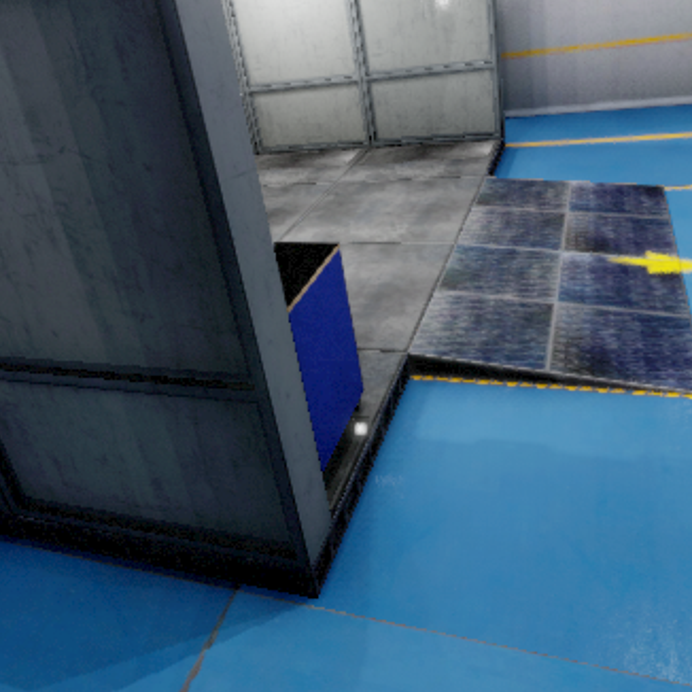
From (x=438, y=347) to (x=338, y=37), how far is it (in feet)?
20.8

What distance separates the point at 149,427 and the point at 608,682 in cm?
238

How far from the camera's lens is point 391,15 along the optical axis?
914 centimetres

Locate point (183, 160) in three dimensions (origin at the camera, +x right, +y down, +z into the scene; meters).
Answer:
(-0.65, -0.75, 2.60)

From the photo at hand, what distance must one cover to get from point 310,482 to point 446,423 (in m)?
1.47

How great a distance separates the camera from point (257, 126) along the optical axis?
10.8 meters

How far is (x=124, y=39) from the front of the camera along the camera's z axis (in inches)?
94.2

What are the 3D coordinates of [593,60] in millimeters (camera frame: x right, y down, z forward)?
(3946, -4587, 10387)

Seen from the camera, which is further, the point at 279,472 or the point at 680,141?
the point at 680,141

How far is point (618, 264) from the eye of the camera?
615 centimetres

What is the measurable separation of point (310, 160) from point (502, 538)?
7.49m

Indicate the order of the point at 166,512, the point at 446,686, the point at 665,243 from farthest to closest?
the point at 665,243, the point at 166,512, the point at 446,686

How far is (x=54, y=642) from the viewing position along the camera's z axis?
3760mm

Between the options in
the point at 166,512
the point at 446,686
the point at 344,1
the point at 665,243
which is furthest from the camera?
the point at 344,1

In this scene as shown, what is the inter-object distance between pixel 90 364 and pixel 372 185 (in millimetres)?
5877

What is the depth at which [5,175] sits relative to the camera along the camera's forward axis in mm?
2945

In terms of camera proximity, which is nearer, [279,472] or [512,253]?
[279,472]

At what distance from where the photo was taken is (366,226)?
7.48 m

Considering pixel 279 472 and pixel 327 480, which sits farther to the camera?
pixel 327 480

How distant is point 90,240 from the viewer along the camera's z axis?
2.99 metres

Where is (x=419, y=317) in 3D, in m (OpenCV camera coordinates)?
(0.59, -0.27, 5.59)

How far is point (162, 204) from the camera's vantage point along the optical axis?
9.03 feet

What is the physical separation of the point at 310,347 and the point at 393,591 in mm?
1312
